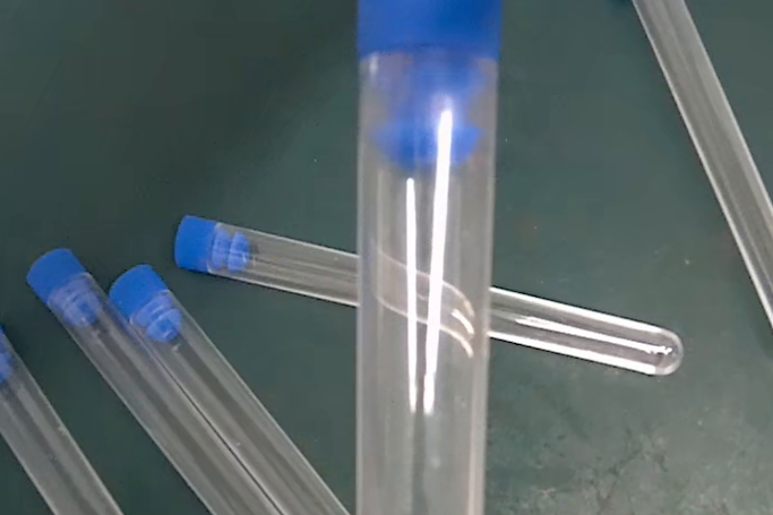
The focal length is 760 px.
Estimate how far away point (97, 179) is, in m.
0.241
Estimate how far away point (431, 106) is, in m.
0.081
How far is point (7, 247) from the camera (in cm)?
23.3
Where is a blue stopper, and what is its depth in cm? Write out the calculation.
Pixel: (140, 295)
Edge pixels: (122, 275), (177, 337)
Span in the image = √((177 - 122)² + (337 - 275)²) = 83 px
True span ≈ 2.3 cm
Distance from the camera = focal length · true span / span in the image = 760 · 2.3 / 83 = 21.1 cm
